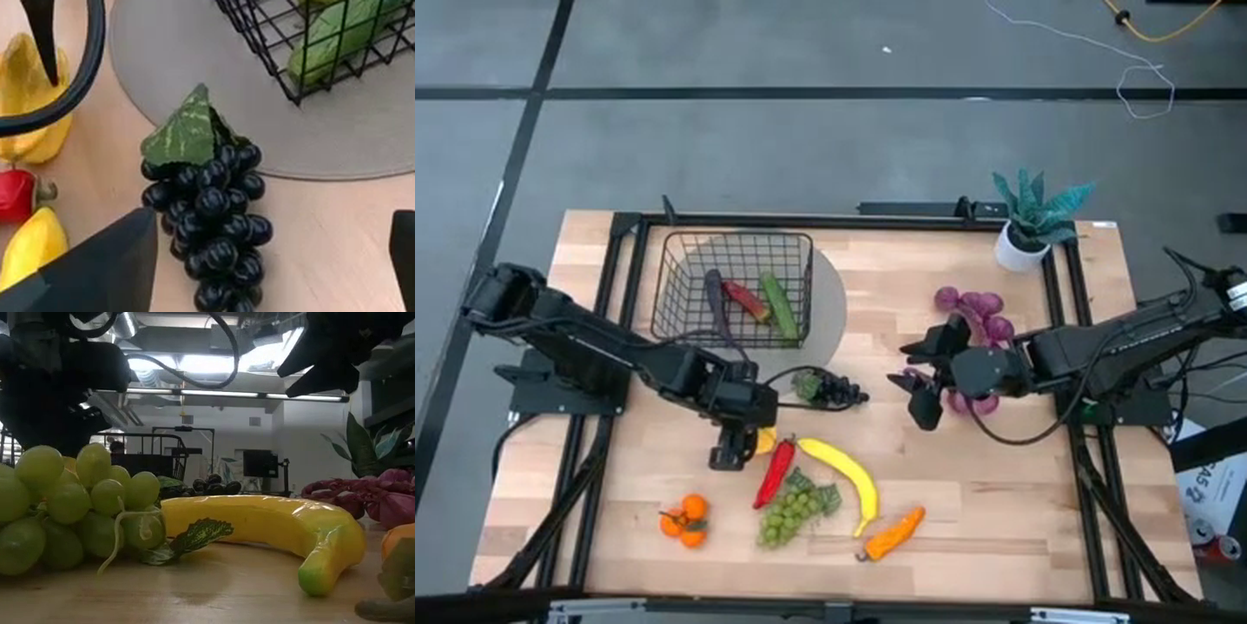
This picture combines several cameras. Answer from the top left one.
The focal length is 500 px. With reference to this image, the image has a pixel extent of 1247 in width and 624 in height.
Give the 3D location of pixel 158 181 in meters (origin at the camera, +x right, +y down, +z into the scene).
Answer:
(-0.028, 0.014, 0.298)

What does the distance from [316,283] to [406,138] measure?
116mm

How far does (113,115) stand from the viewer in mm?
383

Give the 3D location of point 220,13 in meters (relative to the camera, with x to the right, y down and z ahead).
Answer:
(0.012, -0.122, 0.427)

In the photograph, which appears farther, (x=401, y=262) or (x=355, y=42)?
(x=355, y=42)

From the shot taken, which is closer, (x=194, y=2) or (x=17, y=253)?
(x=17, y=253)

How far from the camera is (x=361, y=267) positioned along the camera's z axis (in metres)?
0.284

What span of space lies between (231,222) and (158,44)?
0.208m

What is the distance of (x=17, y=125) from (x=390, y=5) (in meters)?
0.288

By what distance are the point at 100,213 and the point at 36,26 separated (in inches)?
4.89

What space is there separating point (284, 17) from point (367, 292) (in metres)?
0.232

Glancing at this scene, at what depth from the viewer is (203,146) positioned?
0.288 meters

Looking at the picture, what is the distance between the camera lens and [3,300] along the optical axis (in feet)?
0.216

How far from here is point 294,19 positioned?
40.5 centimetres

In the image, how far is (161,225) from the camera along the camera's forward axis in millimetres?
300

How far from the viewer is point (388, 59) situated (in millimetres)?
361

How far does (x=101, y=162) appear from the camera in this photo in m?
0.360

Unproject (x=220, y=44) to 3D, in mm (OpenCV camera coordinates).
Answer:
(11, -90, 404)

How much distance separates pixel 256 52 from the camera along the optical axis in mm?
388

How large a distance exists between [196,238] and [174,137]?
0.062m

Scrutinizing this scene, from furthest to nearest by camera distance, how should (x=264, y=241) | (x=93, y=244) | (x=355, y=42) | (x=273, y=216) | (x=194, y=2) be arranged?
(x=194, y=2)
(x=355, y=42)
(x=273, y=216)
(x=264, y=241)
(x=93, y=244)

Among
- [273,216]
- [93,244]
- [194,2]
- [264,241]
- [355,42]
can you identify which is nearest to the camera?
[93,244]
